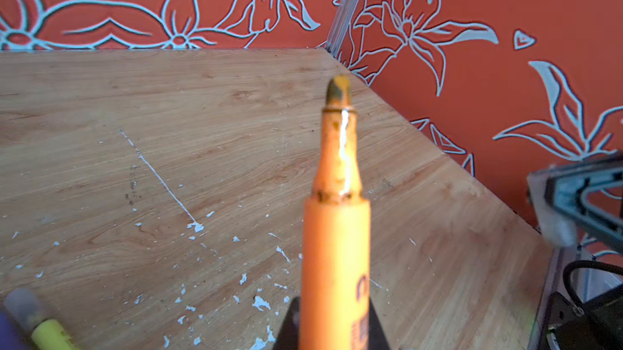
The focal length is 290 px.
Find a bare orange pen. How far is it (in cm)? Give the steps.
Position in the image: (333, 332)
Edge pixels: (303, 243), (369, 245)
Size in the image = sqrt((369 - 303)**2 + (245 - 243)**2) = 66 px
True size ~ 1.4 cm
Distance from the camera = focal length * true size / size in the image = 290 * 1.4 / 66 = 6.2 cm
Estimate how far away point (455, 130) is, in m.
0.723
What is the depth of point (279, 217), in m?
0.373
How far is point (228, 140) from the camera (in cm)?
43.7
